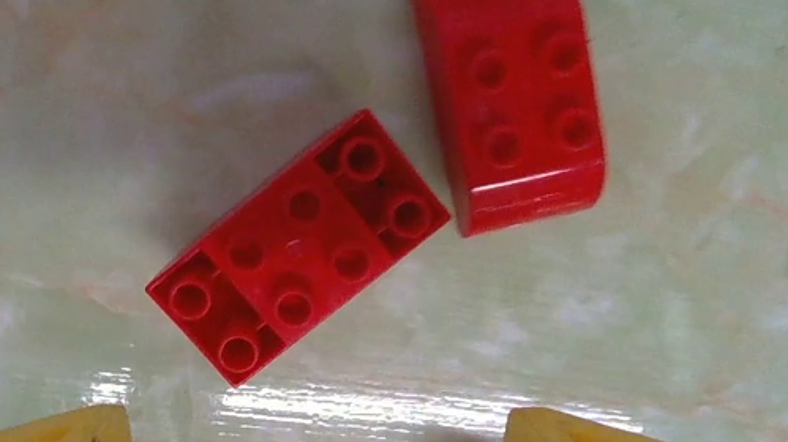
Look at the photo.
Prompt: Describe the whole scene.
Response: Two red plastic toy bricks rest on a glossy, pale green and cream marbled surface. One lies at an angle near the middle with hollow ends showing, and the other has a rounded end and runs off the top of the photo. Two yellow gripper tips show along the bottom edge, with bright glare on the surface between them.

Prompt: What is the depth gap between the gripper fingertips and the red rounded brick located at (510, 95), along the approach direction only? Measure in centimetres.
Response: Around 6 centimeters to go.

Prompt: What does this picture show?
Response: Two red plastic toy bricks lie on a shiny, pale marbled surface, with yellow gripper tips at the bottom edge.

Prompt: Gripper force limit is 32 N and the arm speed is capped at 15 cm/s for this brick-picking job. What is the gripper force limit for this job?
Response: The gripper force limit is 32 N.

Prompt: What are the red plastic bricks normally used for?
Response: They are normally snapped together with other bricks to build toy models.

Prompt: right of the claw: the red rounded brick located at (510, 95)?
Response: Yes

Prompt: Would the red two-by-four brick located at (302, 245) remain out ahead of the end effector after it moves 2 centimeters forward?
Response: Yes

